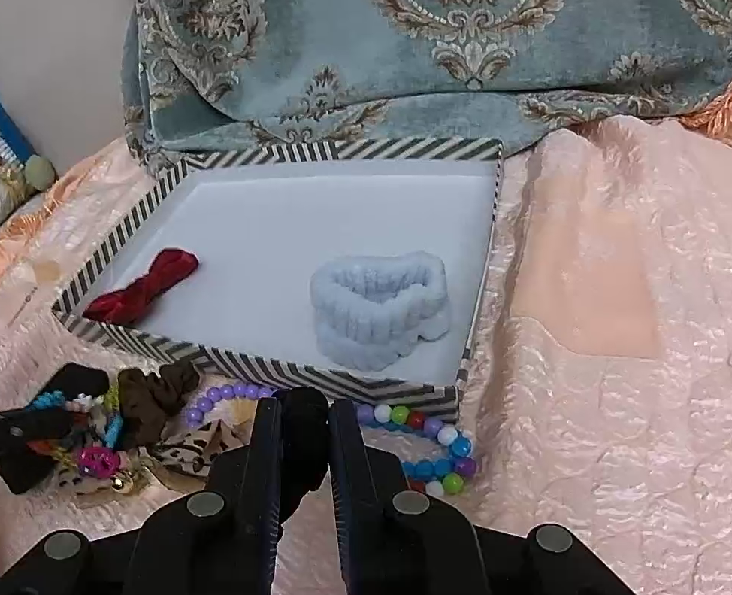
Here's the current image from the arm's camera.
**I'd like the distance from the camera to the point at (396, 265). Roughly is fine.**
It's roughly 0.26 metres from the lens.

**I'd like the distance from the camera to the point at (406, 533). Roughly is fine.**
It's about 0.07 metres away.

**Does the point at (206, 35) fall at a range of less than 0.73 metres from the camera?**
yes

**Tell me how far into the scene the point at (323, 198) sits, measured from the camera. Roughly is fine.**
The point at (323, 198) sits about 0.40 metres away.

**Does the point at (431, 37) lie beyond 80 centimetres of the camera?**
no

